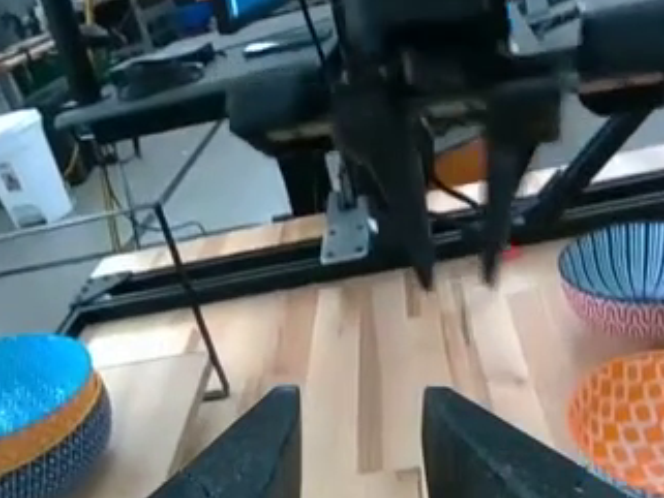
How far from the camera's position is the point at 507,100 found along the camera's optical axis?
0.874 feet

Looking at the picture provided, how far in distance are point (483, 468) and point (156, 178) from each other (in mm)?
4138

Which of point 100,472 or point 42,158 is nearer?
point 100,472

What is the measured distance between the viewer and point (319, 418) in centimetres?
51.0

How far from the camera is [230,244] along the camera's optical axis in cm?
81.9

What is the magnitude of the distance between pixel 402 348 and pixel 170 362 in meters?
0.20

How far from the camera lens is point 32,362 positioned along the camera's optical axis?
43.2cm

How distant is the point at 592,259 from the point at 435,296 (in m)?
0.14

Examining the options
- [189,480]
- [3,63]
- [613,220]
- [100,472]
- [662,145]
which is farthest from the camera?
[3,63]

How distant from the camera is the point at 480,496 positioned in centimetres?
7.8

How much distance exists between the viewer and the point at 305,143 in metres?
0.31

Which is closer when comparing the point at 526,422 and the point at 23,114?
the point at 526,422

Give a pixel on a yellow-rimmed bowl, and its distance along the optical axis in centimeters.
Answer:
(7, 453), 36.8 centimeters

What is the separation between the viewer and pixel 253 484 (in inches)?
2.72

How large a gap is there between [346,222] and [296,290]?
0.366 ft

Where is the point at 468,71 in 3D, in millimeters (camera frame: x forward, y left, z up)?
(269, -53, 69)

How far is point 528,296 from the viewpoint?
0.59 metres

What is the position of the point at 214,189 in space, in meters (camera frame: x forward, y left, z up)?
(3.692, 0.652, 0.325)
